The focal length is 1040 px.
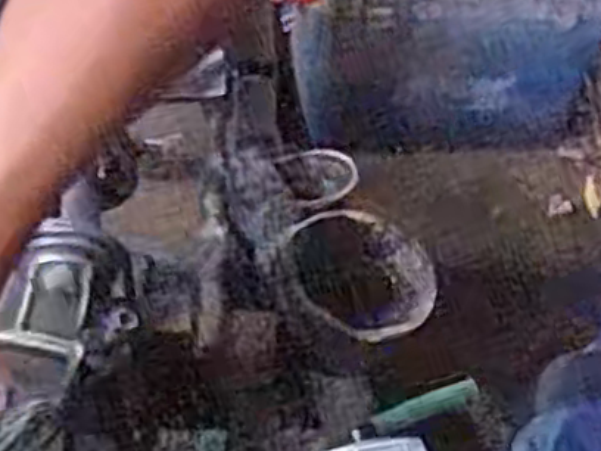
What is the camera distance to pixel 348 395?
80.5cm

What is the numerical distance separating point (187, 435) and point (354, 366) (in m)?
0.138

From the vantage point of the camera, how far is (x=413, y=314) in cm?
82.1

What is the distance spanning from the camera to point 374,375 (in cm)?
80.9

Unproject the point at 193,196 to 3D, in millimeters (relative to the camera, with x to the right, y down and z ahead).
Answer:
(-85, -23, 825)

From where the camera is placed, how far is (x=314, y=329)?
0.799 meters

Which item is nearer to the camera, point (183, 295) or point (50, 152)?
point (50, 152)

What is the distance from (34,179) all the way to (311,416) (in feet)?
1.645

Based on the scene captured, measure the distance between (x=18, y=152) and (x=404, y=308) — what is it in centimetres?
53.3

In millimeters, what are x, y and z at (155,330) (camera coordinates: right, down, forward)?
(-105, 76, 752)

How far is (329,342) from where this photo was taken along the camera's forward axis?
801 mm

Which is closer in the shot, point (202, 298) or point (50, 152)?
point (50, 152)

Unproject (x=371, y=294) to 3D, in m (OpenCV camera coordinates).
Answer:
(0.057, 0.054, 0.822)

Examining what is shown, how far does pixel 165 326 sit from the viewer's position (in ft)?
2.486

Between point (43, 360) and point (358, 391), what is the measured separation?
265mm

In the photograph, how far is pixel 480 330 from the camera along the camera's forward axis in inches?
32.43

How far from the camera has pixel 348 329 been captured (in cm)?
80.7

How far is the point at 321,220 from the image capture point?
841 millimetres

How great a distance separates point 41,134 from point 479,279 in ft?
1.870

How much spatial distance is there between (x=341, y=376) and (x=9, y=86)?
517mm
